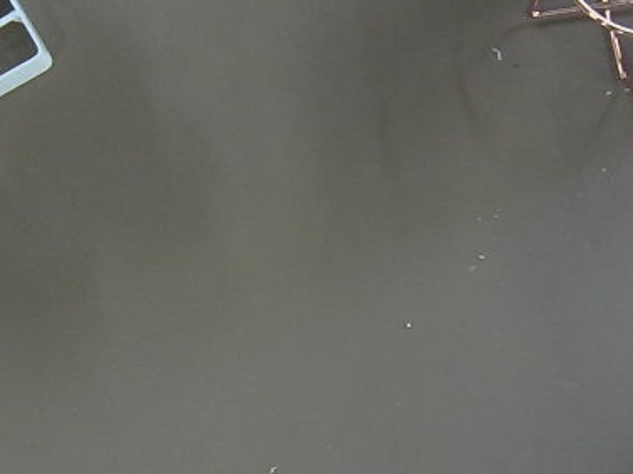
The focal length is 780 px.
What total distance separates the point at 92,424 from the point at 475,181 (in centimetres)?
21.7

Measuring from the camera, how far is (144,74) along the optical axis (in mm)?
402

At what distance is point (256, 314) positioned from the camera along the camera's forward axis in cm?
37.8

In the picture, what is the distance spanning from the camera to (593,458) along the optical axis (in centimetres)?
35.9

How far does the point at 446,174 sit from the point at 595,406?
13.4cm

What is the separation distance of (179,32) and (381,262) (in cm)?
15.7

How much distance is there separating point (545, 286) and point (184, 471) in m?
0.19

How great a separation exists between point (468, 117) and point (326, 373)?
0.15 m

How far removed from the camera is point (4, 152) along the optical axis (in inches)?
15.66

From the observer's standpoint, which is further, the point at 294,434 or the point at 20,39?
the point at 20,39

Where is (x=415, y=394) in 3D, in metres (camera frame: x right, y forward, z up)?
(0.047, 0.368, -0.075)

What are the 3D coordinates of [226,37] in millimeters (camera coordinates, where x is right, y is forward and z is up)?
(-46, 403, 102)

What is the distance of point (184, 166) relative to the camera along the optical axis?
0.39 metres

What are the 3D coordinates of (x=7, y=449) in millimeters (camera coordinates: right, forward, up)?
(-142, 372, -98)

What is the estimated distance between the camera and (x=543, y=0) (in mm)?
400

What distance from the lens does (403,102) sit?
39.4 centimetres

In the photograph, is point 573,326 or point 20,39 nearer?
point 573,326

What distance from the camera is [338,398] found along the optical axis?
369mm

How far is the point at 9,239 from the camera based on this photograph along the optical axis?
0.39 m

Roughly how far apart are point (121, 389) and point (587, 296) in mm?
228
